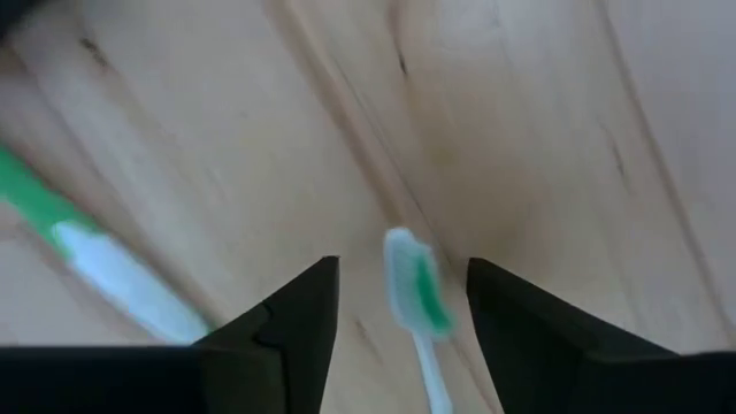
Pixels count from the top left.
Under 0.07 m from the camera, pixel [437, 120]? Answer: no
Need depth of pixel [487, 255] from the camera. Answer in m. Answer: 0.111 m
